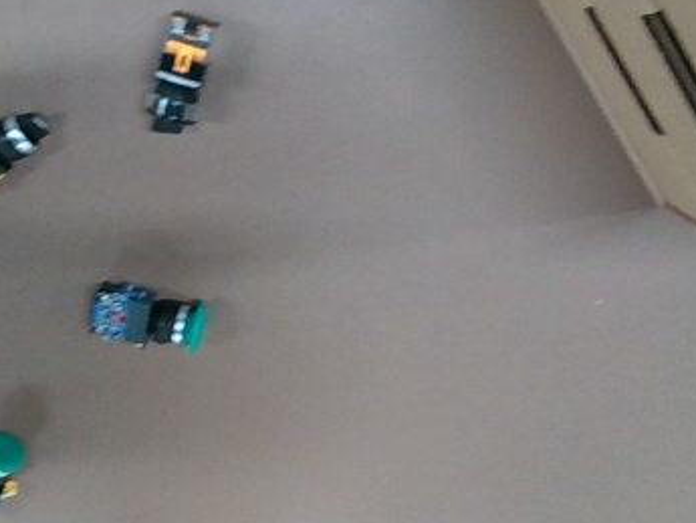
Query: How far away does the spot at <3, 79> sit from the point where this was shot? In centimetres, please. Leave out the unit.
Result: 50.8
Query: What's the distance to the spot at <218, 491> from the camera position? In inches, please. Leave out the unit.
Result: 24.5
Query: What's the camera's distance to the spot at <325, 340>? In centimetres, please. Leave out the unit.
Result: 58.5
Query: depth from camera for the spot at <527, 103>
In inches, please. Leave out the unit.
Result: 21.2
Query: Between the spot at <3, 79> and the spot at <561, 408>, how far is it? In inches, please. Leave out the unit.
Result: 18.7
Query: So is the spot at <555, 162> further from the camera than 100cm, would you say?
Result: Nope
